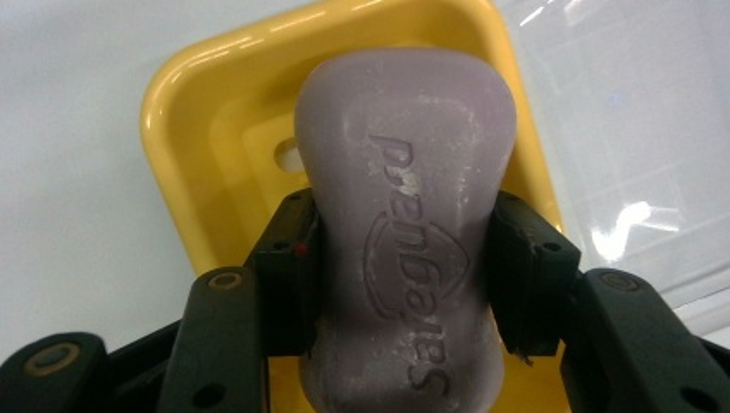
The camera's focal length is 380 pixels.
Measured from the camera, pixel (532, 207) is 9 cm away.
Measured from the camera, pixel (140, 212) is 12 cm away.
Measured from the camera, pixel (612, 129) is 13 cm away.
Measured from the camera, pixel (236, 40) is 9 cm away.
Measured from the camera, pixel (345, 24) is 9 cm away.
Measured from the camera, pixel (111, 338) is 13 cm away.
